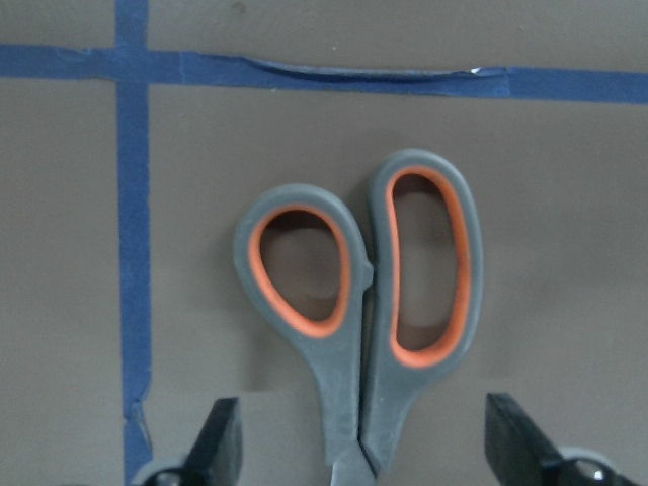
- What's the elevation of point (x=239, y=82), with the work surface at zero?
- 0.0 cm
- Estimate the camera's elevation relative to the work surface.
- 15.2 cm
